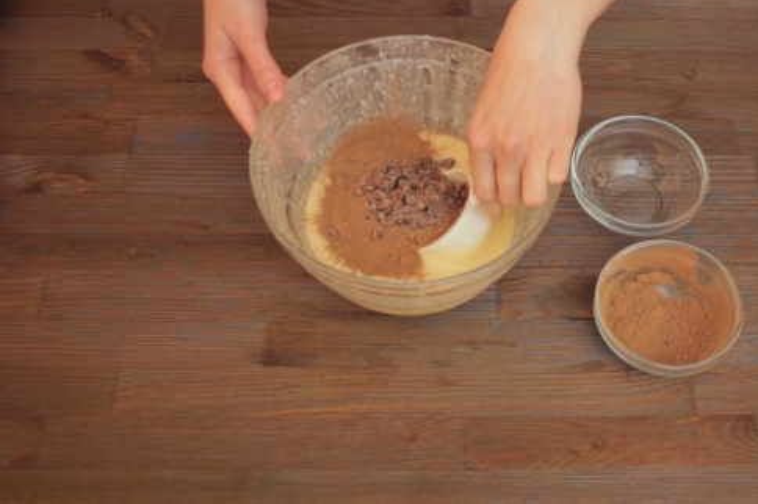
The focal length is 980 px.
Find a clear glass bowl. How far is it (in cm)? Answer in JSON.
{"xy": [351, 102], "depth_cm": 76.6}
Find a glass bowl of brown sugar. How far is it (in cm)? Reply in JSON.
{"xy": [667, 309], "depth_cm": 72.7}
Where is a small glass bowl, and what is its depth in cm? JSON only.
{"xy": [699, 280], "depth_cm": 73.9}
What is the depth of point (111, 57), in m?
0.841
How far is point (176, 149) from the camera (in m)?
0.795
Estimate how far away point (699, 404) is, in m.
0.702
